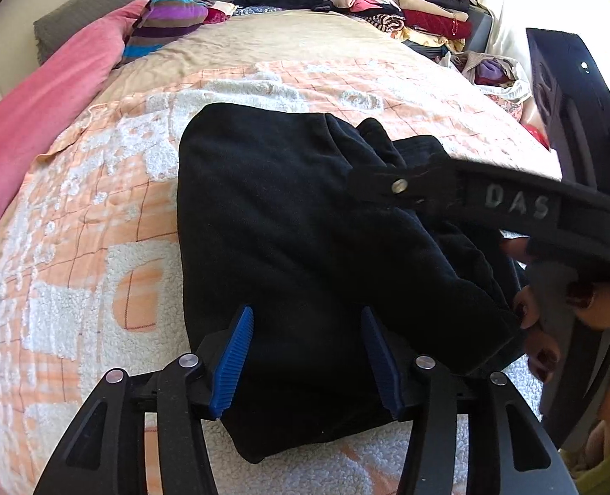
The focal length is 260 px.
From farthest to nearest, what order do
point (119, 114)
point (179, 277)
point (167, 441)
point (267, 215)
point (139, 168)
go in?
point (119, 114), point (139, 168), point (179, 277), point (267, 215), point (167, 441)

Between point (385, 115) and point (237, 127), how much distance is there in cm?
22.4

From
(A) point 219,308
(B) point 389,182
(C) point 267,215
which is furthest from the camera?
(C) point 267,215

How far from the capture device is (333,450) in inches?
4.53

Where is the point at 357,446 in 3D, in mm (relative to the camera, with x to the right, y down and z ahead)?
(30, 114, 116)

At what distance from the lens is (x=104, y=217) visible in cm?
20.5

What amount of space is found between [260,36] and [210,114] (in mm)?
687

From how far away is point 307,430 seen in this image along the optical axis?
103 mm

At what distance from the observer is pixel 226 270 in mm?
134

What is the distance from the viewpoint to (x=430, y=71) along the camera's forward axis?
46.0 cm

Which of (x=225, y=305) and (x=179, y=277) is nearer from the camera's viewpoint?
(x=225, y=305)

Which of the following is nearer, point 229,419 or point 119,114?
point 229,419

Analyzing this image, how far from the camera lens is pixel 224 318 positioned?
0.411 feet

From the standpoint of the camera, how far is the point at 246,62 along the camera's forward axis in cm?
44.0

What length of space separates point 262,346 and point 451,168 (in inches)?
4.29

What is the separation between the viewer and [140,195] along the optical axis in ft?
0.720

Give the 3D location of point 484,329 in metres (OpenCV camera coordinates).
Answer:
(0.084, 0.038, 0.097)

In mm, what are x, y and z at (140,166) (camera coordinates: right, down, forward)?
(-188, -94, 246)

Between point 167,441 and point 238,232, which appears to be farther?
point 238,232

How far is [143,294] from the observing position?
0.167m

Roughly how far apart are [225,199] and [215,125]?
0.079 metres

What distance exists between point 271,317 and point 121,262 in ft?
0.492

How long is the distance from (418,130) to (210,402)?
352 mm
